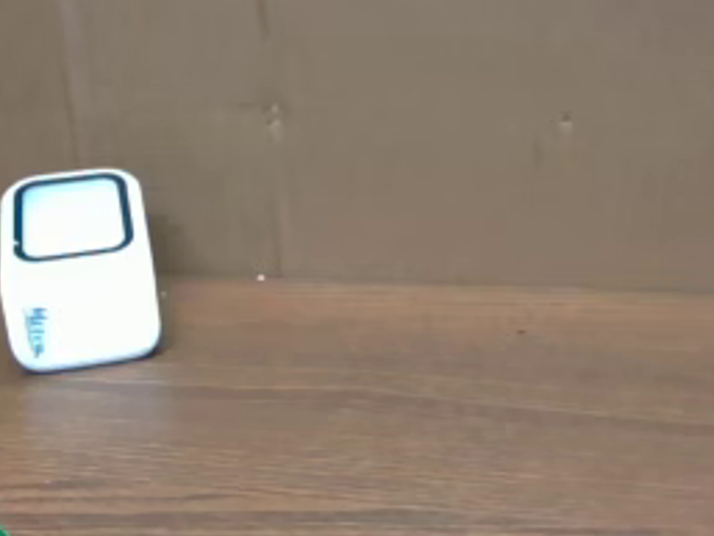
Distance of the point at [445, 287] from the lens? Roughly 0.638 metres.
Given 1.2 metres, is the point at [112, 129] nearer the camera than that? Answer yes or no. Yes.
